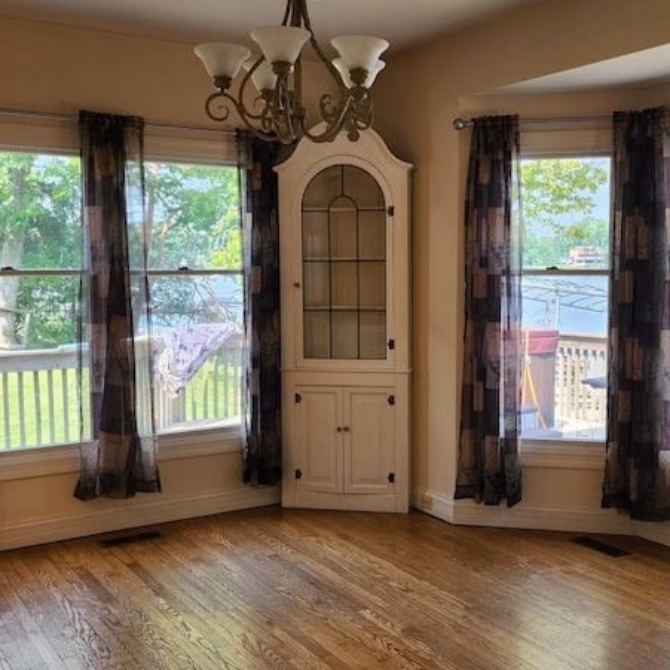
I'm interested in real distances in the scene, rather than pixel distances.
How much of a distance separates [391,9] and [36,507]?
3.19m

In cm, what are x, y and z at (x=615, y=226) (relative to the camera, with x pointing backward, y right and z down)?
(-422, 146, -56)

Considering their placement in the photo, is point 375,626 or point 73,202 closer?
point 375,626

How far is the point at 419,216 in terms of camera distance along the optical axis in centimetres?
491

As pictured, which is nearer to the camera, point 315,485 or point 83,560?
point 83,560

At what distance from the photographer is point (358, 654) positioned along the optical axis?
3160 millimetres

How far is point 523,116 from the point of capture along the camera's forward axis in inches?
175

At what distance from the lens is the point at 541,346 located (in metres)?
4.62

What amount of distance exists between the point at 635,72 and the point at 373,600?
275 centimetres

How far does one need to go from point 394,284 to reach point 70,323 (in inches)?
72.1

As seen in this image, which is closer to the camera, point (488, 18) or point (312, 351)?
point (488, 18)

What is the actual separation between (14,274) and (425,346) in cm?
230

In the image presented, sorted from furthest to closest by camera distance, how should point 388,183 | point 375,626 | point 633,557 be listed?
point 388,183
point 633,557
point 375,626

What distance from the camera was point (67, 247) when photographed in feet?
15.0

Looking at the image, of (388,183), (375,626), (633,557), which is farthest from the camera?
(388,183)

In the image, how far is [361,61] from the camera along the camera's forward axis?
8.40ft

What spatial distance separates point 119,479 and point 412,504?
172 centimetres

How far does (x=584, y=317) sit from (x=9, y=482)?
321cm

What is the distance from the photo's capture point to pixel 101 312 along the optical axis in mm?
4522

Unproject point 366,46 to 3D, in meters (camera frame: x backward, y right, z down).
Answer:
(-2.53, 0.10, -0.88)

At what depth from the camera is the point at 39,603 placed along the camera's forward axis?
3749 mm

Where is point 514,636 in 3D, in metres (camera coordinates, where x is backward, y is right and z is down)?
(-3.27, 0.71, 1.20)

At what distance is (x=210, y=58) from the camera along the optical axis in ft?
8.64
